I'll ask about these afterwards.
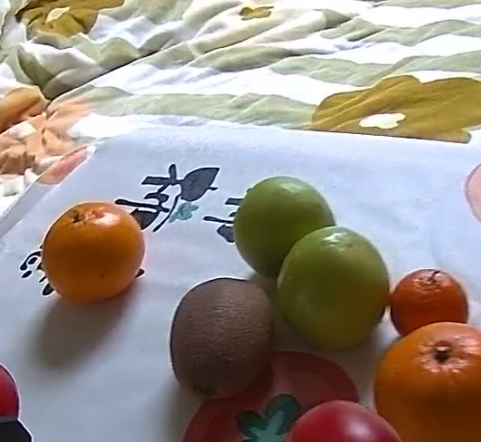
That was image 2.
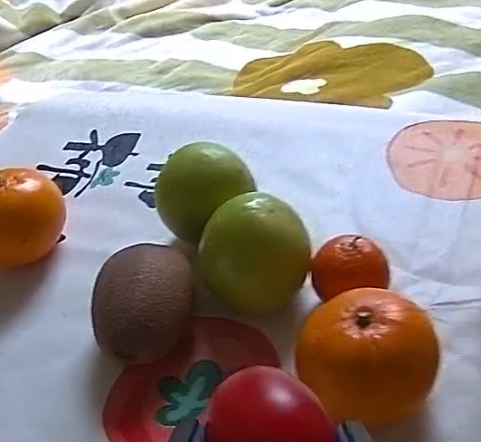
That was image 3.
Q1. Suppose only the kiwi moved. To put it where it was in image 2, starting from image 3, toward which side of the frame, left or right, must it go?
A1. Right.

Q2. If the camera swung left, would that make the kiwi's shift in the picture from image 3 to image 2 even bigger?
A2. Yes.

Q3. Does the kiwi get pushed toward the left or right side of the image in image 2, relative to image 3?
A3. Right.

